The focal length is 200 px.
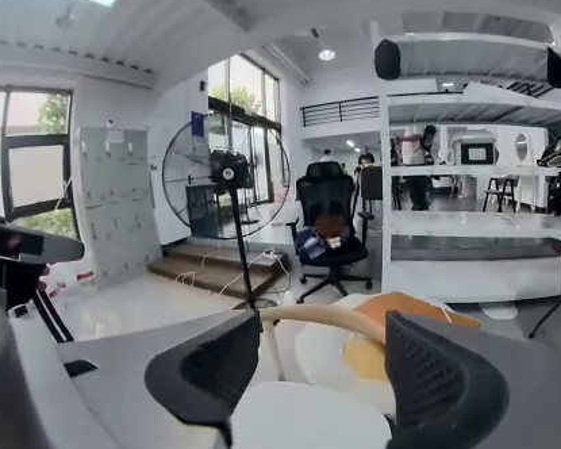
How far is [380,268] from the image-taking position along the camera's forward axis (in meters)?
1.859

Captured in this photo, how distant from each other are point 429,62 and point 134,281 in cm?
384.1

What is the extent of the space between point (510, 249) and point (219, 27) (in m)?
4.081

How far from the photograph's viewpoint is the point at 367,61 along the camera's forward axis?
18.242ft

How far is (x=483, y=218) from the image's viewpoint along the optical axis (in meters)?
1.110

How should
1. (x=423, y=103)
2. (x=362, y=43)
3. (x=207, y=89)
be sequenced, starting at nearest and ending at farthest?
(x=423, y=103) → (x=207, y=89) → (x=362, y=43)

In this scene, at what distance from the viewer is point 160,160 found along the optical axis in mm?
2845

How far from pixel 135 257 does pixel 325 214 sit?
2573 mm

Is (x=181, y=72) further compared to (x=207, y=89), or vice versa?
(x=207, y=89)

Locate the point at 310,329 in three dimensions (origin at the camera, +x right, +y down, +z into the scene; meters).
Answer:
(0.138, 0.542, 0.999)

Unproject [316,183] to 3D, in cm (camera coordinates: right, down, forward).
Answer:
(33.6, -38.6, 186.9)

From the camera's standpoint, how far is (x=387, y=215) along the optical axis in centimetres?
114.9

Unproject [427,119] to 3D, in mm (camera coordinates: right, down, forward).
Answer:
(1205, -879, 1302)

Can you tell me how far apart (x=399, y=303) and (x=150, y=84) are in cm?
429.0

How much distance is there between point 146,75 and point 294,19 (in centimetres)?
255.6

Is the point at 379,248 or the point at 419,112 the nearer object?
the point at 419,112

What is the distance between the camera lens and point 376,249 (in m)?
1.876

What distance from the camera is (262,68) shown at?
19.120ft

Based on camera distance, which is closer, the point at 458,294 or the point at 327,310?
the point at 327,310

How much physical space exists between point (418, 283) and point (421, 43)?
1.724m

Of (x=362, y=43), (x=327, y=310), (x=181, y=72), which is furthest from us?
(x=362, y=43)

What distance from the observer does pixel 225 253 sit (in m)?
2.596

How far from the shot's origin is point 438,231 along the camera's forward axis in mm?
1039
